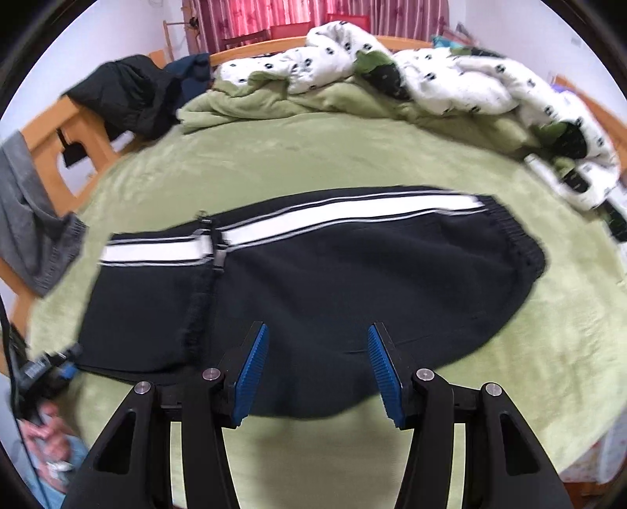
How far away from the viewer does the surface at [279, 112] sit? Answer: about 60.0 cm
How far away from the viewer does the surface at [129, 361] sit? Answer: about 19.4 cm
How far away from the viewer does the surface at [432, 275] sit? Answer: about 24.2 cm
How far away from the viewer does the surface at [371, 279] sit? Answer: about 25.4 cm
How far away from the viewer does the surface at [488, 262] sit? Answer: about 22.9 cm
How far away from the viewer does the surface at [285, 222] sit? Answer: about 31.0 cm
